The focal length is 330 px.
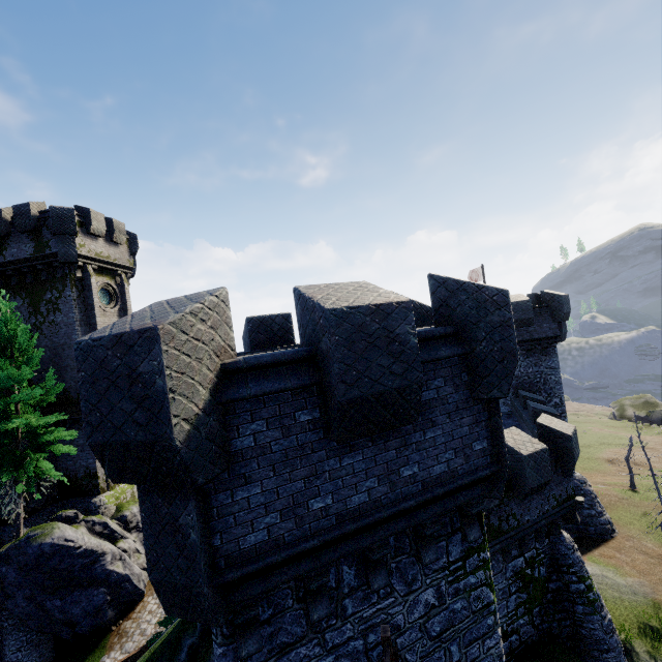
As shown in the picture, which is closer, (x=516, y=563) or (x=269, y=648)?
(x=269, y=648)

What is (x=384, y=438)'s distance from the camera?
4.98 meters

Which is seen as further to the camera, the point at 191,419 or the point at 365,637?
the point at 365,637

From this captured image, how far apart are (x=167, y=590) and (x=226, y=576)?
2.56ft

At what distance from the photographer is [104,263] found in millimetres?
25734

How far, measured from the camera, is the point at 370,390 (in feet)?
14.3

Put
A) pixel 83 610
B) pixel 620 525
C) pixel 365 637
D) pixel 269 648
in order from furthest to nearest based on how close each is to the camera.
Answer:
pixel 620 525 → pixel 83 610 → pixel 365 637 → pixel 269 648

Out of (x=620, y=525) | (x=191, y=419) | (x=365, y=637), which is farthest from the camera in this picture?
(x=620, y=525)

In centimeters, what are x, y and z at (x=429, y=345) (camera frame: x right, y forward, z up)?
(163, 547, -25)

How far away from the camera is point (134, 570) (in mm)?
20141

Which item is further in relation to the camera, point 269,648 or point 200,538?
point 269,648

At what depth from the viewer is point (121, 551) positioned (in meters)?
19.9

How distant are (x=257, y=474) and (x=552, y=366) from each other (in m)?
24.7

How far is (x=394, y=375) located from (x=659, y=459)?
49343mm

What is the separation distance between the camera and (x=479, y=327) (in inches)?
221

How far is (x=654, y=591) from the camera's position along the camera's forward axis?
1652 centimetres

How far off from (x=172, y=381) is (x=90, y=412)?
122 cm

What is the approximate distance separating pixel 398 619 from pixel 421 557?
1035mm

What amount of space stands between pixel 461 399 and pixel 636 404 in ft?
259

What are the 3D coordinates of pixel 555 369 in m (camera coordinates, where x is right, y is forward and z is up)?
(15.47, 22.77, -2.67)

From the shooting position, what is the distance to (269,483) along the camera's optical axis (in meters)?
4.27

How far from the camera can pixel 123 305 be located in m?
27.5

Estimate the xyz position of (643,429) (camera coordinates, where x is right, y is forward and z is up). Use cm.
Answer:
(4981, 5269, -1572)
